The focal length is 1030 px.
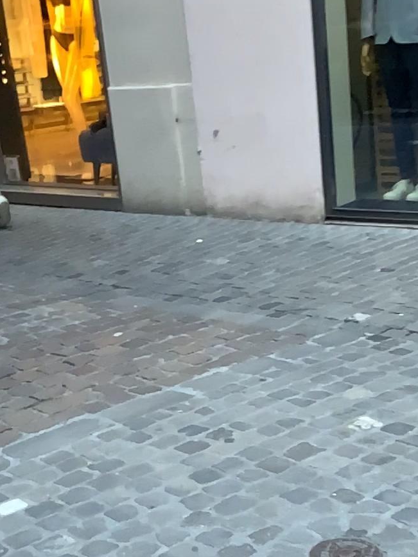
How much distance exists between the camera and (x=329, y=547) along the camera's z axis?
2.39 metres

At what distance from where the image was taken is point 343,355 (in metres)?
3.83

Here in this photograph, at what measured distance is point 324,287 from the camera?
4.88m

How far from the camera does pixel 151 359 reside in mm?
3969

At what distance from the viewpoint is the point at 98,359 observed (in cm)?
403

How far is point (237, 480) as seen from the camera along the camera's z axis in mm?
2822

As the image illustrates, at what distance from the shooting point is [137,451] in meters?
3.10
